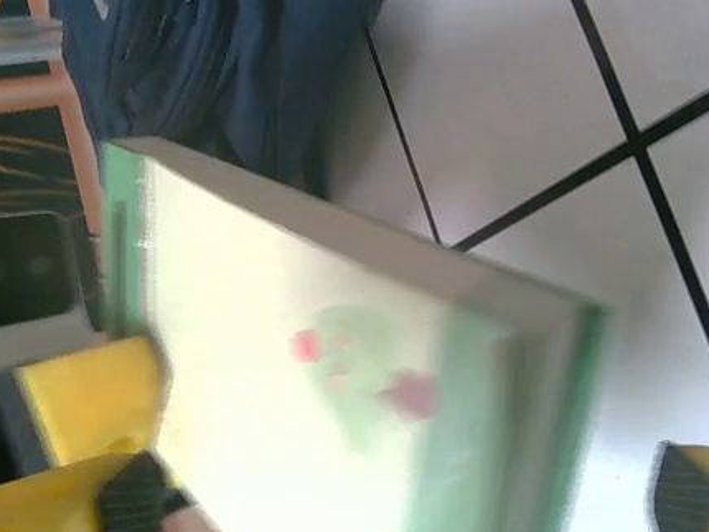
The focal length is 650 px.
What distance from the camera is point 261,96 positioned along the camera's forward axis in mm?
230

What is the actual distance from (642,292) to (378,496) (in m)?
0.076

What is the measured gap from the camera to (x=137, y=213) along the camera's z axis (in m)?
0.178

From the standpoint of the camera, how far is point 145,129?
0.926 feet

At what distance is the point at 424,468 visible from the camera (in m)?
0.108

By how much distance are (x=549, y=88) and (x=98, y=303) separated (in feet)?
0.643

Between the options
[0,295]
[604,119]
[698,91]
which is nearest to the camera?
[698,91]

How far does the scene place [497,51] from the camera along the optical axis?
0.173m

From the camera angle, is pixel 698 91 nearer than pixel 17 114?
Yes

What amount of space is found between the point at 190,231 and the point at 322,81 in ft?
0.290

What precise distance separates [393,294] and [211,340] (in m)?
0.068

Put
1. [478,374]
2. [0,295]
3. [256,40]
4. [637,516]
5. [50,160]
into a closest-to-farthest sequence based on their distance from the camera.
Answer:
[478,374], [637,516], [256,40], [0,295], [50,160]

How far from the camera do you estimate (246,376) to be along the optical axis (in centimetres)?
14.8

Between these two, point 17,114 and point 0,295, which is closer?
point 0,295

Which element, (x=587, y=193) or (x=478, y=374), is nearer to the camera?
(x=478, y=374)

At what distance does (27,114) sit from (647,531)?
2.905 ft

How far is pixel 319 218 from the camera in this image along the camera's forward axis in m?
0.131

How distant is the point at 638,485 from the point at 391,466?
0.278ft

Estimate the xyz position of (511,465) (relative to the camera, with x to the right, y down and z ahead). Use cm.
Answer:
(2.5, 3.1, 10.2)

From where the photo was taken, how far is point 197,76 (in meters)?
0.233

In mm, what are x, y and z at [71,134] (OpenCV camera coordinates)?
(-367, -172, 858)

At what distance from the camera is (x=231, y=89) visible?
0.241m

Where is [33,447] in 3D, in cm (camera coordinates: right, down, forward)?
(-9.4, 5.3, 19.7)
